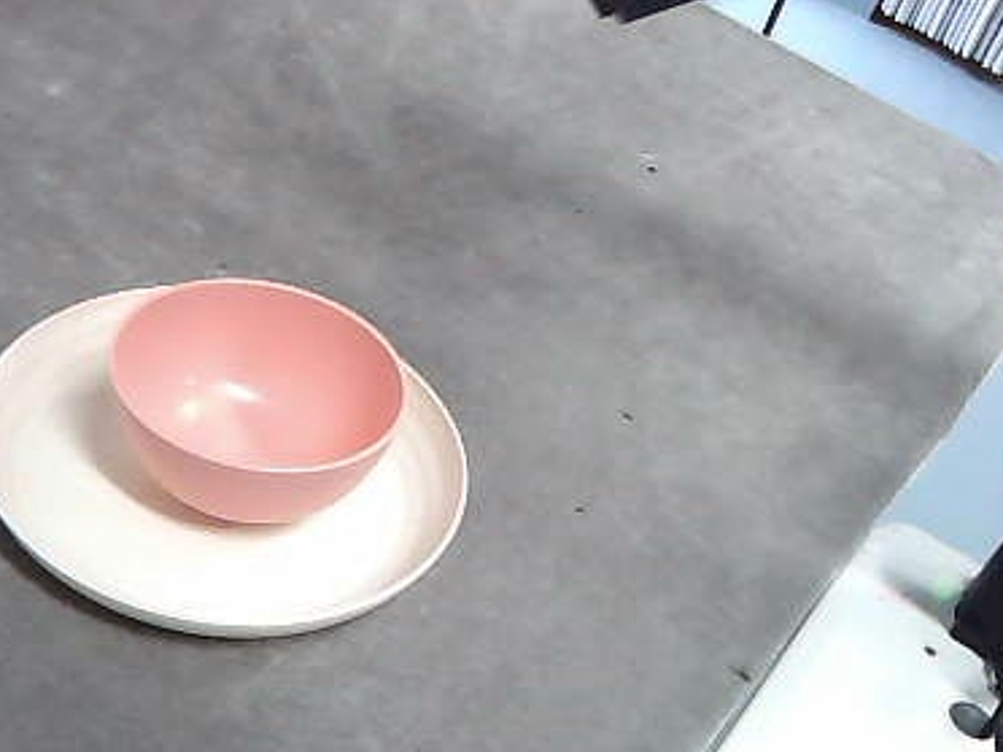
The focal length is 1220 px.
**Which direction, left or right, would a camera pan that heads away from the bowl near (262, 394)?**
Right.

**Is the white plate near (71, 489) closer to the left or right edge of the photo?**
Left.

